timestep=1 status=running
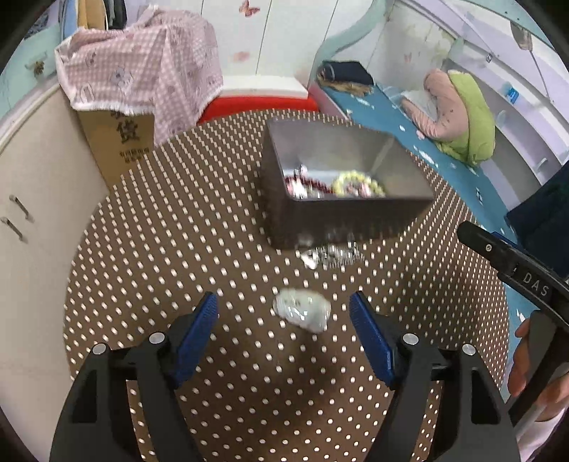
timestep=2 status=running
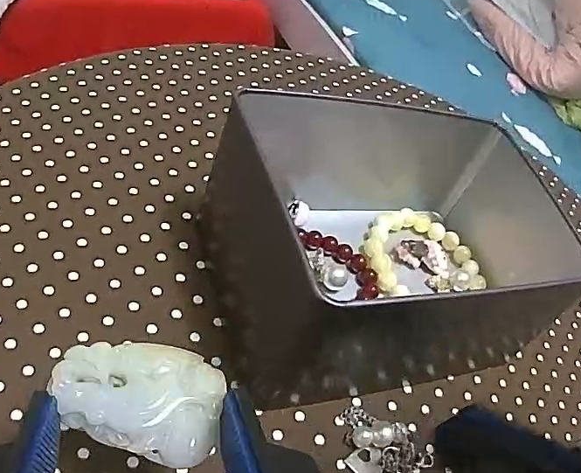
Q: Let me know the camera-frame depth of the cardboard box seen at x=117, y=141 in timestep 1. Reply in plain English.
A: The photo places the cardboard box seen at x=117, y=141 in timestep 1 at a depth of 25.7 in.
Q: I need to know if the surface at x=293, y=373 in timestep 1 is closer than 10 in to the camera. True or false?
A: True
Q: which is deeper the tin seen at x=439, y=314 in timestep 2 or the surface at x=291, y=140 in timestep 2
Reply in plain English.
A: As for the tin seen at x=439, y=314 in timestep 2 and the surface at x=291, y=140 in timestep 2, the farther away is the surface at x=291, y=140 in timestep 2.
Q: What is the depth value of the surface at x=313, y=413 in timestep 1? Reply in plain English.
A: The surface at x=313, y=413 in timestep 1 appears at a camera distance of 4.8 in.
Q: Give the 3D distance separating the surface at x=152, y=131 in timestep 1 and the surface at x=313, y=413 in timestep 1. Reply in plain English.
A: The distance separating the surface at x=152, y=131 in timestep 1 and the surface at x=313, y=413 in timestep 1 is roughly 37.7 in.
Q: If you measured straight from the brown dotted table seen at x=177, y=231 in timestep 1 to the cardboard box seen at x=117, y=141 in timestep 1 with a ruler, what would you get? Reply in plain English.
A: The estimated distance from the cardboard box seen at x=117, y=141 in timestep 1 to the brown dotted table seen at x=177, y=231 in timestep 1 is 34.2 in.
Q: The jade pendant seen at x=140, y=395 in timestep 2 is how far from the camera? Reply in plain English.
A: The jade pendant seen at x=140, y=395 in timestep 2 is at a depth of 4.6 in.
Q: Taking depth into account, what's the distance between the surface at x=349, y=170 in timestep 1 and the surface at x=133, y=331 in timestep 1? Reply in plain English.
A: The surface at x=133, y=331 in timestep 1 lies at a distance from the surface at x=349, y=170 in timestep 1 of about 10.6 in.
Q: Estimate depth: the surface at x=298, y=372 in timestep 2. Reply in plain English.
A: The camera is separated from the surface at x=298, y=372 in timestep 2 by 6.6 in.
